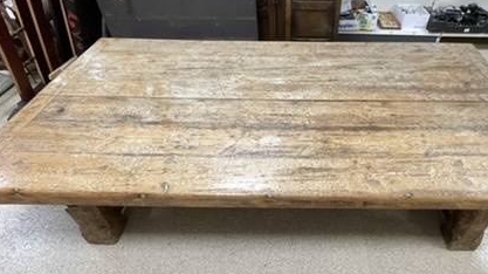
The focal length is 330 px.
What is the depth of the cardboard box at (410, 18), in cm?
263.1
